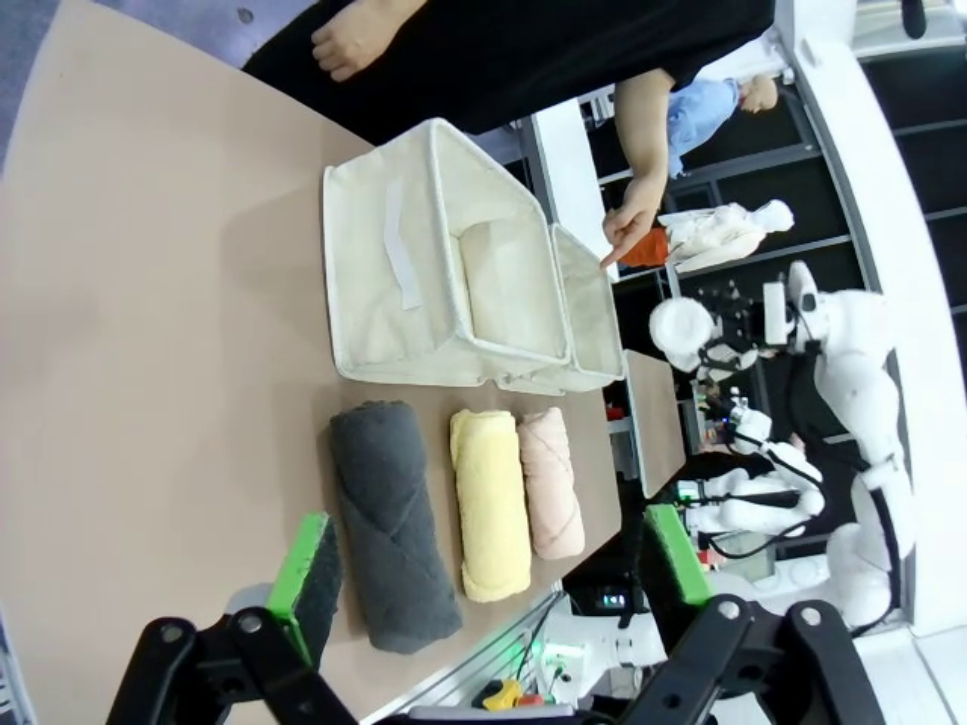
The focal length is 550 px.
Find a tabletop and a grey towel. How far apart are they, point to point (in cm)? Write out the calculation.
Tabletop: at (168, 379), depth ~ 32.7 cm
Grey towel: at (390, 529), depth ~ 41.5 cm
Gap in the image plane ~ 18.2 cm
Depth gap = 41.5 - 32.7 = 8.8 cm
Total distance = sqrt(gap in the image plane**2 + depth gap**2) = sqrt(18.2**2 + 8.8**2) = 20.2 cm
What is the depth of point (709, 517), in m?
2.009
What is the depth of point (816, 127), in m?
3.821
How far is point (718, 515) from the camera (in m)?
1.979
